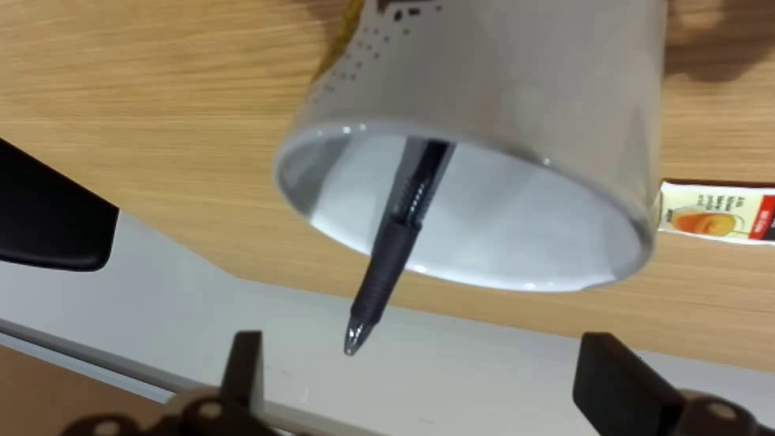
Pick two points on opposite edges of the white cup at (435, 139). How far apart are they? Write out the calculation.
True span ≈ 8.2 cm
Edges: (288, 135), (657, 147)
Apparent span = √((657 - 288)² + (147 - 135)²) = 369 px
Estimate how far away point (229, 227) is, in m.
0.584
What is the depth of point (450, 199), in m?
0.185
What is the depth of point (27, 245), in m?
0.814
